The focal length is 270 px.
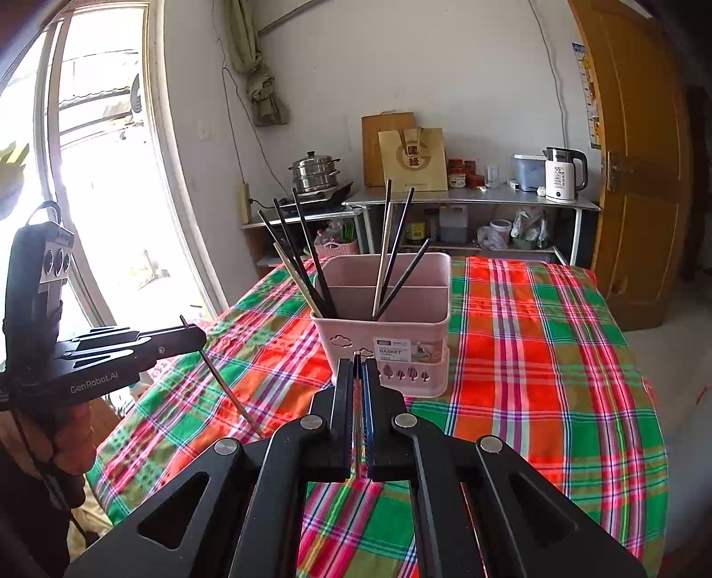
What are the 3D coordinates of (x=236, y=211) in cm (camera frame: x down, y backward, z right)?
(-49.2, -139.2, -66.3)

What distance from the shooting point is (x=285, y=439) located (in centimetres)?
6.7

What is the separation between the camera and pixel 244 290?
153.6cm

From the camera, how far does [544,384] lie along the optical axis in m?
0.263

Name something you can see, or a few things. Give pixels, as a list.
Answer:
- window (103,177)

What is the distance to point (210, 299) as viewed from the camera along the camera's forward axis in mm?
1413

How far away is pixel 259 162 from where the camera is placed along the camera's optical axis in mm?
1470

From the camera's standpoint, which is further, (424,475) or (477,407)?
(477,407)

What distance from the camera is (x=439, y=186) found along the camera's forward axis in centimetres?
119.7

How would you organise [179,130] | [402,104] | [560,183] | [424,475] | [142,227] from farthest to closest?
[142,227], [402,104], [179,130], [560,183], [424,475]

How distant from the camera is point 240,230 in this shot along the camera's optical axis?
4.734 feet

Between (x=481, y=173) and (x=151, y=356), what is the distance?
1592 mm

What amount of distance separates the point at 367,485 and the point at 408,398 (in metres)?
0.117

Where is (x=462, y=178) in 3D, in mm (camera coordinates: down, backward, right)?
(-611, -1223, 549)

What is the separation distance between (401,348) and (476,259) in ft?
1.314

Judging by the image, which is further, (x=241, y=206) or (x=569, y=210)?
(x=241, y=206)

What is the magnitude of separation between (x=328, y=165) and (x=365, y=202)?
0.363m

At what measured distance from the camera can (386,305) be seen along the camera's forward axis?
0.831ft
